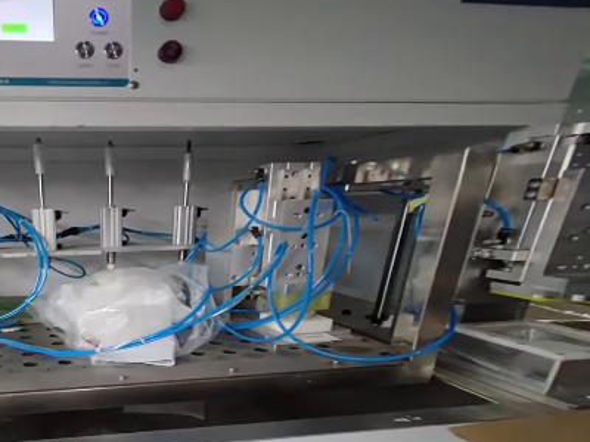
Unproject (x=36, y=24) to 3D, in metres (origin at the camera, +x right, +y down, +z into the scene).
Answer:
(-0.306, -0.330, 0.599)

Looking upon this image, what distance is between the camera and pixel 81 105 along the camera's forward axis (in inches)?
25.08

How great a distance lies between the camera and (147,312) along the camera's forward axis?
0.663m

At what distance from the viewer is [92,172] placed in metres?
1.234

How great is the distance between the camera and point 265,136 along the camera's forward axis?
1.286 metres

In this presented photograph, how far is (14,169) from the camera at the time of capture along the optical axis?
0.908 meters

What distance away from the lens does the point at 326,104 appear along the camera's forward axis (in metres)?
0.844

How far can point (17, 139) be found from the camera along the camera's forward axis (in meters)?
0.823

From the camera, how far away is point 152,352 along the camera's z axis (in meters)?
0.595

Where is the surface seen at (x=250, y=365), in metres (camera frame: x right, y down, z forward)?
(-0.042, 0.259, 0.653)

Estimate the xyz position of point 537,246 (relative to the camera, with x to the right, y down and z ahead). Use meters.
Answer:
(0.297, 0.062, 0.831)

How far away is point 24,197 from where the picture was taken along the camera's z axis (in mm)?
963
